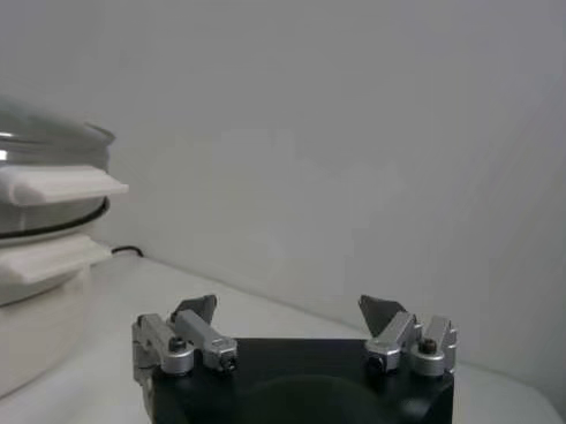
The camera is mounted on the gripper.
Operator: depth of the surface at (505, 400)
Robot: 478 mm
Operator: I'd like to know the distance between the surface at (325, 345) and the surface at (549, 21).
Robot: 509 mm
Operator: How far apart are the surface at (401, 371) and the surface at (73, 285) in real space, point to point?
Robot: 306 mm
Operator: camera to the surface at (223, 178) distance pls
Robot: 600 mm
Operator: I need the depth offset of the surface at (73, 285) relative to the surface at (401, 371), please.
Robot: 190 mm
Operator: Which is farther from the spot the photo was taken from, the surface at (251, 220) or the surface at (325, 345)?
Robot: the surface at (251, 220)
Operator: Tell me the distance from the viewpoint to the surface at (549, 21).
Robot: 459 mm
